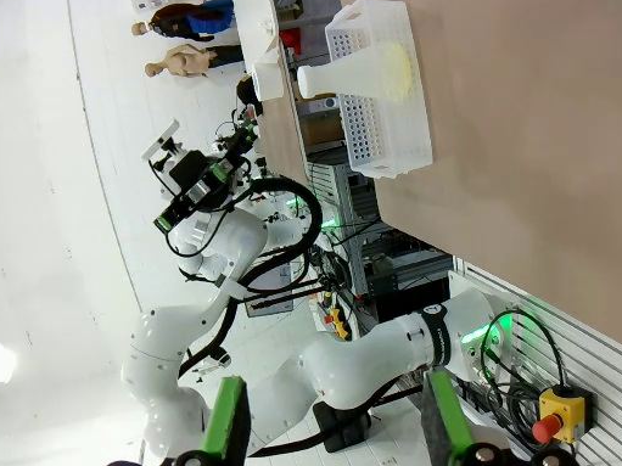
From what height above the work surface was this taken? roughly 339 mm
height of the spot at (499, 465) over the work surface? roughly 292 mm
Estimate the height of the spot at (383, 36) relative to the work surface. roughly 52 mm
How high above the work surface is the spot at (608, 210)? roughly 0 mm
